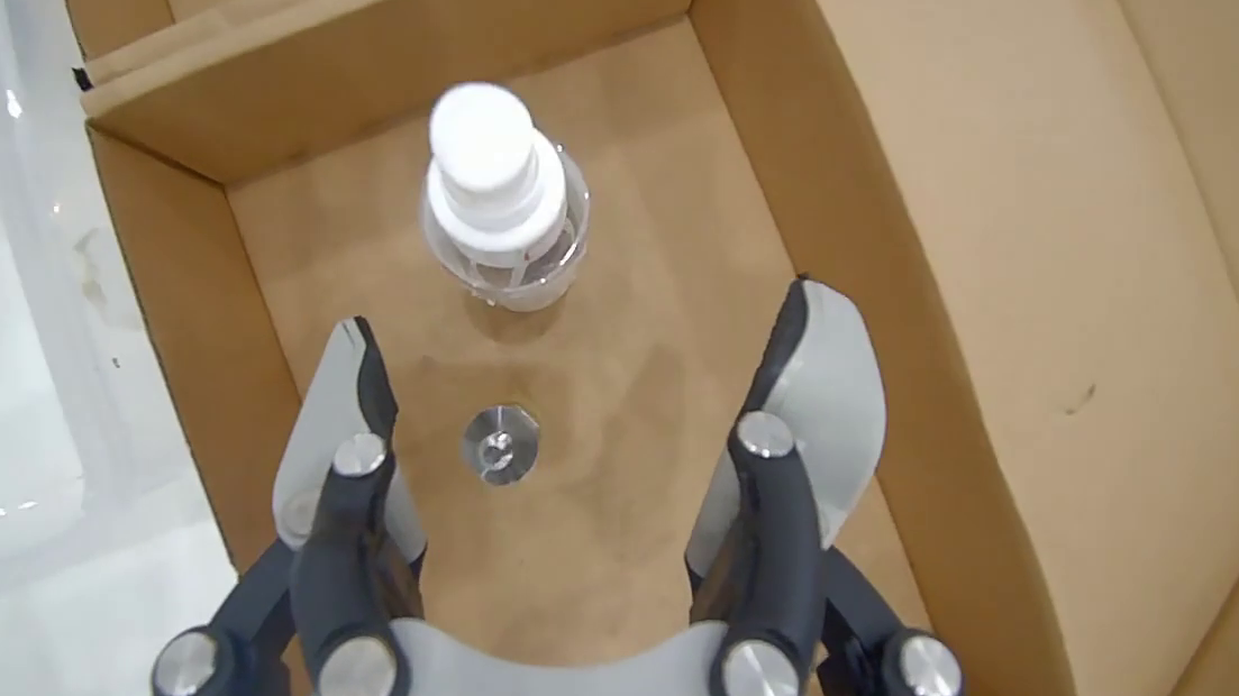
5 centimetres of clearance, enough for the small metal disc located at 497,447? Yes.
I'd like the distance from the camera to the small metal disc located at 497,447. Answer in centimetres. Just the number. 21
